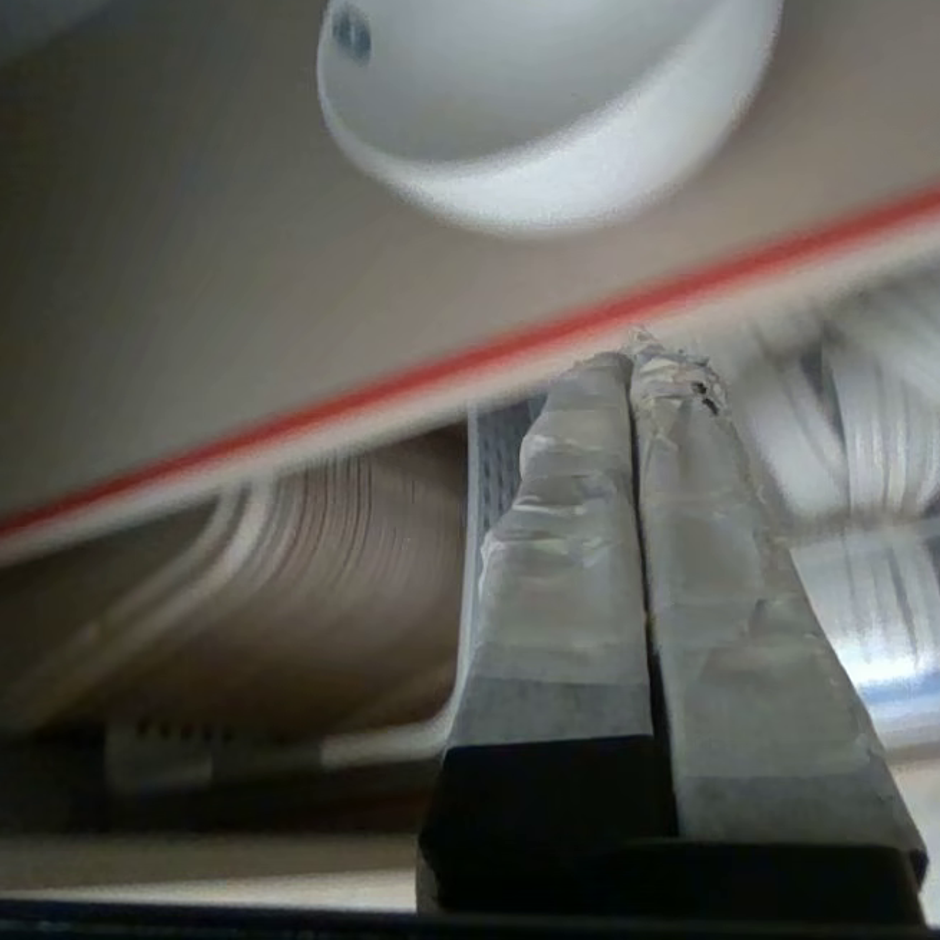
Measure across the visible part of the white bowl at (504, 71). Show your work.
Actual size ~ 11.1 cm
Endpoints: (317, 71), (762, 71)
Apparent size = 762 - 317 = 445 px
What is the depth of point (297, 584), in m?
0.43
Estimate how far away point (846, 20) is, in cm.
24.4
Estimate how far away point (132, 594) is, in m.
0.42
